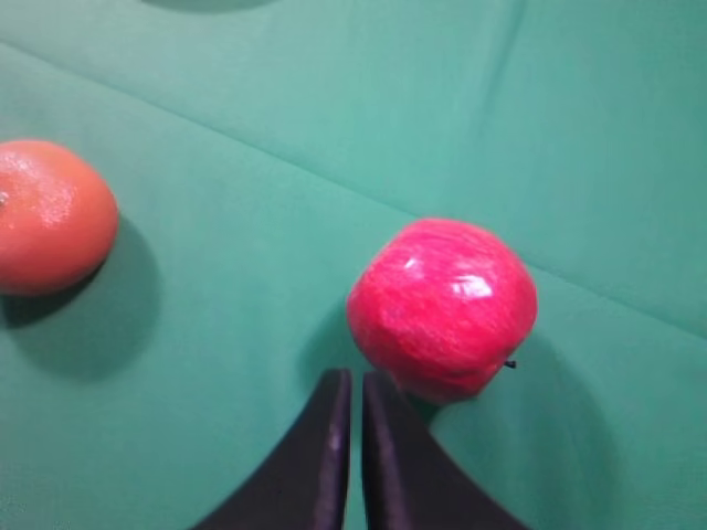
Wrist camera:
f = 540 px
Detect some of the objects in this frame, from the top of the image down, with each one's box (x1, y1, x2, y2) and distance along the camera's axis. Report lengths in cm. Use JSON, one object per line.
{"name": "orange-red tomato", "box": [0, 140, 119, 296], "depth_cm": 25.1}
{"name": "red apple", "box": [347, 219, 538, 404], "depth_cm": 20.5}

